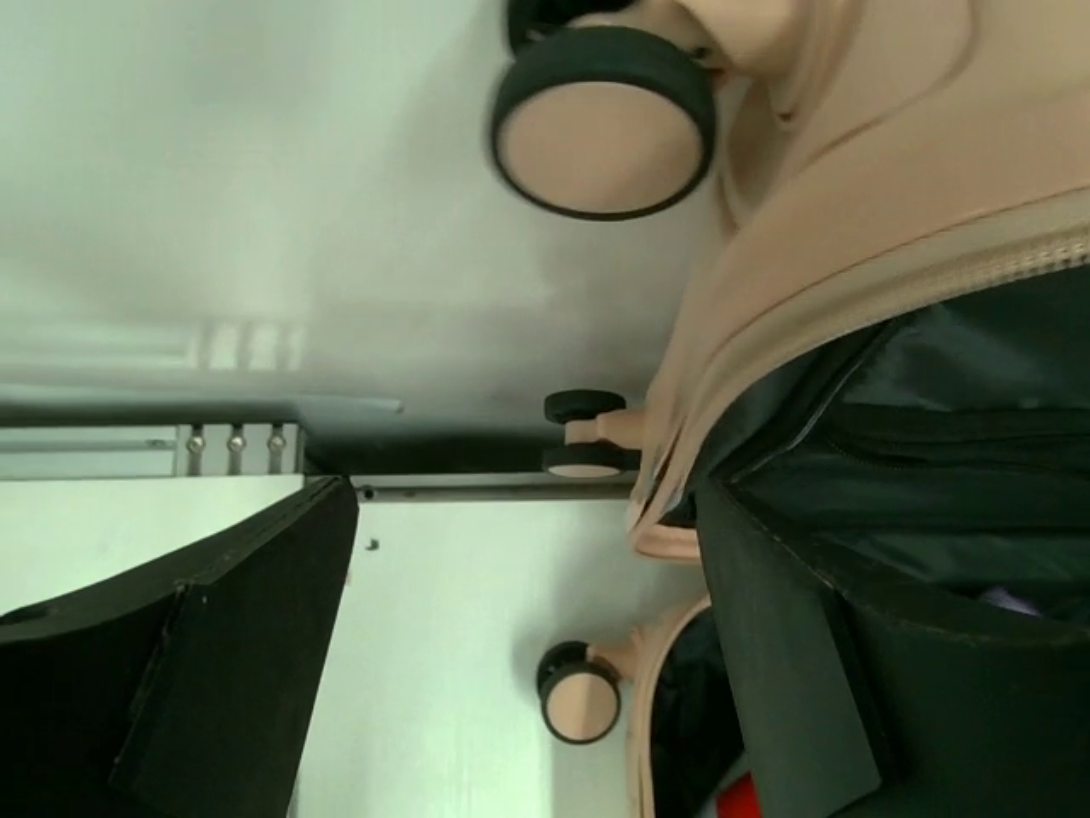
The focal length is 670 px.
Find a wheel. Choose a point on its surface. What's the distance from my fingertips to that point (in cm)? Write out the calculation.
Where the fingertips would meet: at (523, 491), depth ≈ 14.9 cm
Wheel: at (603, 109), depth ≈ 13.7 cm
Ahead = object depth - fingertip depth = 13.7 - 14.9 = -1.2 cm
Right of the fingertips ≈ 1.7 cm
Down from the fingertips ≈ -8.0 cm
Total distance = sqrt(ahead^2 + right^2 + down^2) = sqrt((-1.2)^2 + 1.7^2 + (-8.0)^2) = 8.3 cm
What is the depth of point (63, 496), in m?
0.489
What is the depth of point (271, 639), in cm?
10.5
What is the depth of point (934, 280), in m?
0.095
